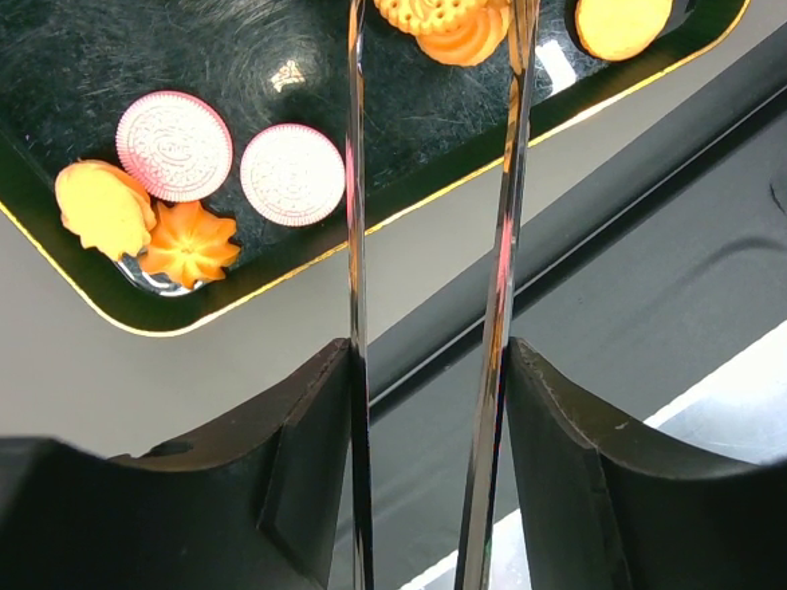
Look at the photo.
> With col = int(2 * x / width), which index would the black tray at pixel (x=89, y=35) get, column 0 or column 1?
Column 0.
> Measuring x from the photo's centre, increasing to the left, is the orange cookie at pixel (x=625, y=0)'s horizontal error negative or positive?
Negative.
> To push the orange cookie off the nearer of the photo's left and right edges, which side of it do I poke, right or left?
Left.
